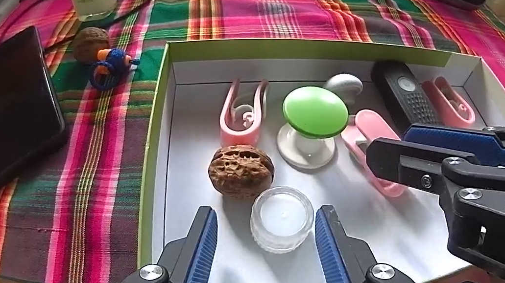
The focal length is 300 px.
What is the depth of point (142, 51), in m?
0.214
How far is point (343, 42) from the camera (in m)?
0.184
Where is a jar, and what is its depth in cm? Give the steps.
Pixel: (281, 219)
Endpoints: (275, 253), (288, 186)
Span in the image = √((288 − 275)² + (253 − 186)²) = 68 px
Real span ≈ 3.0 cm
Depth = focal length × real span / span in the image = 300 × 3.0 / 68 = 13.2 cm
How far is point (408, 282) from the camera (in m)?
0.068
